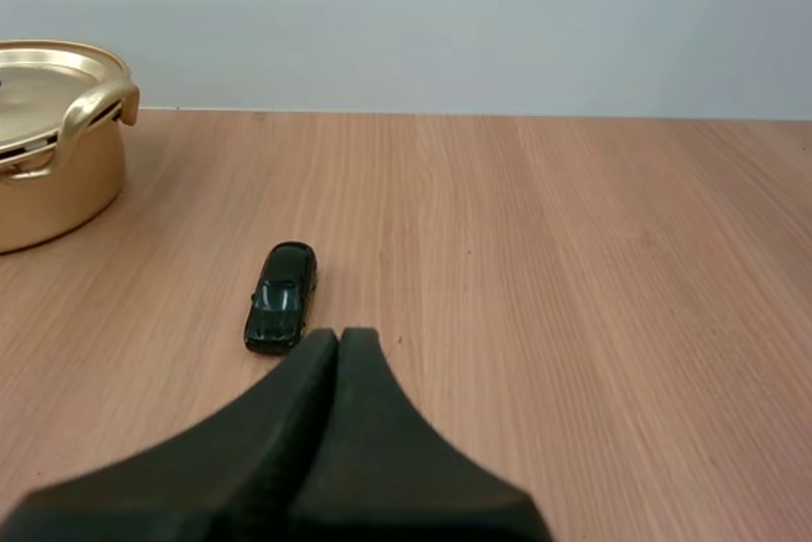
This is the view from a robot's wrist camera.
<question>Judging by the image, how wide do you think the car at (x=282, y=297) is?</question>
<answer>2.8 centimetres</answer>
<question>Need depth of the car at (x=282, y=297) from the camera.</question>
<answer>27.8 centimetres</answer>
